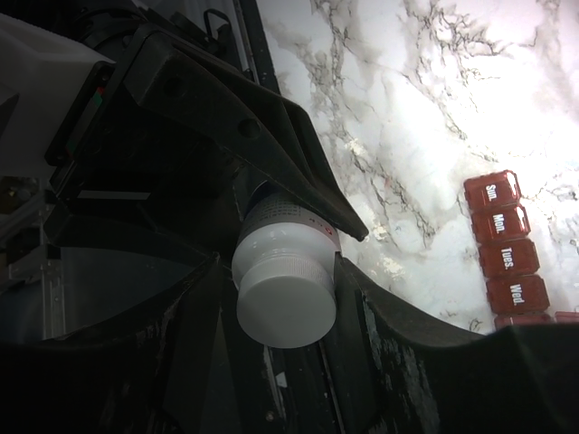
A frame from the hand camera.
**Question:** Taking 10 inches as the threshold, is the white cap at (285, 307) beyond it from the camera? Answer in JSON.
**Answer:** {"result": false}

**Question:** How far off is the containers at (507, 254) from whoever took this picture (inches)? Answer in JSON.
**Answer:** {"result_in": 11.0}

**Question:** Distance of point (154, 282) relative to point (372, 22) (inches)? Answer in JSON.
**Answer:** {"result_in": 17.9}

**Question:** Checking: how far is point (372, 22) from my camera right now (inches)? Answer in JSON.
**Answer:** {"result_in": 15.6}

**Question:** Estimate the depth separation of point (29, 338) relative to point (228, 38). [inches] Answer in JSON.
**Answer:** {"result_in": 9.5}

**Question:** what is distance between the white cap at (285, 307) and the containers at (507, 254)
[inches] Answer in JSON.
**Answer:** {"result_in": 8.9}

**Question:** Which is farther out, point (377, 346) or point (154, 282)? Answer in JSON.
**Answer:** {"result": "point (154, 282)"}

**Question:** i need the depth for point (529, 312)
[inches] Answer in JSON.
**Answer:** {"result_in": 10.6}

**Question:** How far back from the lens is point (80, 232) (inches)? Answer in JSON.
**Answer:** {"result_in": 5.7}

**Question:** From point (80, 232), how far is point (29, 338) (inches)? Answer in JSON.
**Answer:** {"result_in": 31.3}

